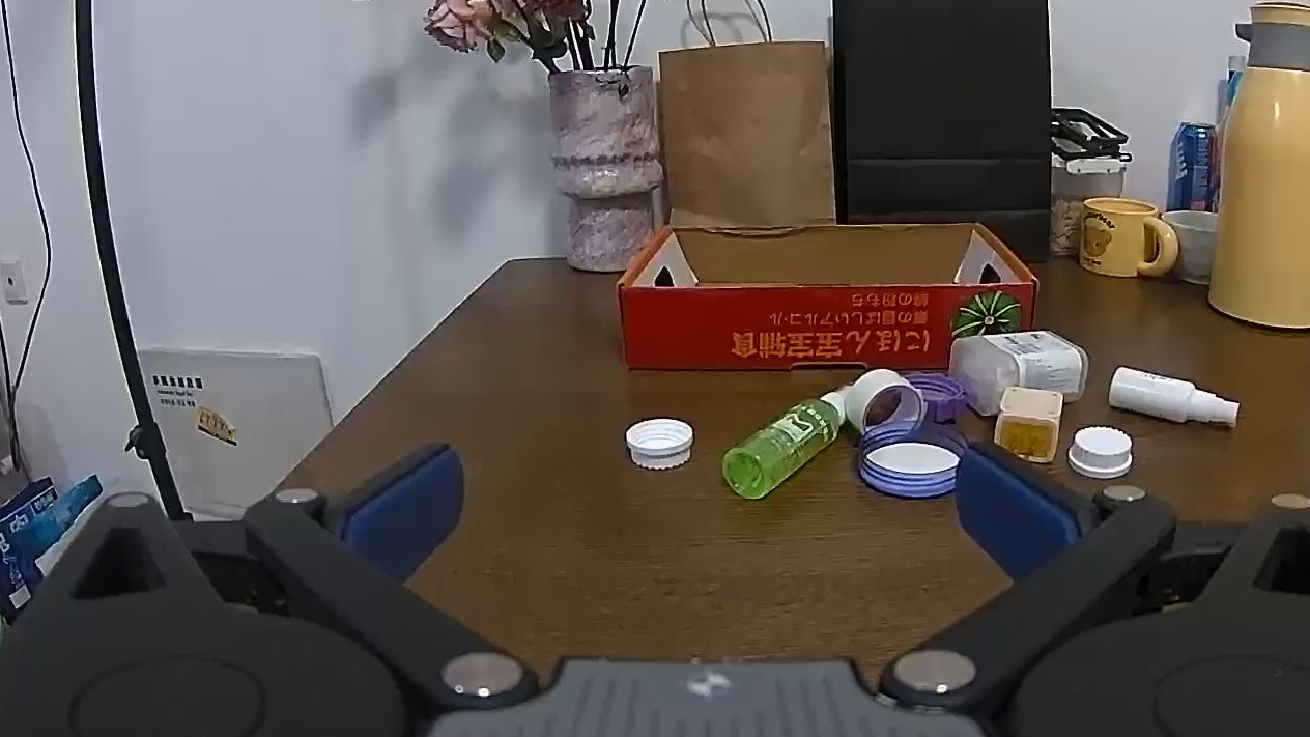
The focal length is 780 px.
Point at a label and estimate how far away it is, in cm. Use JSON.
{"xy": [1030, 363], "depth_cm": 48.9}
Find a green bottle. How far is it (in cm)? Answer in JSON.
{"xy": [782, 444], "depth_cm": 42.9}
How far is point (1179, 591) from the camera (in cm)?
7.9
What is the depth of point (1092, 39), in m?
0.94
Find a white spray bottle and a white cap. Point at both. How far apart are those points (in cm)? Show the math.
White spray bottle: pixel (1173, 394), depth ≈ 45.7 cm
White cap: pixel (661, 444), depth ≈ 46.2 cm
Offset in the image plane ≈ 34.7 cm
Depth offset = 46.2 − 45.7 = 0.5 cm
Distance = √(offset in the image plane² + depth offset²) = √(34.7² + 0.5²) = 34.7 cm
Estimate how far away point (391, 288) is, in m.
1.06
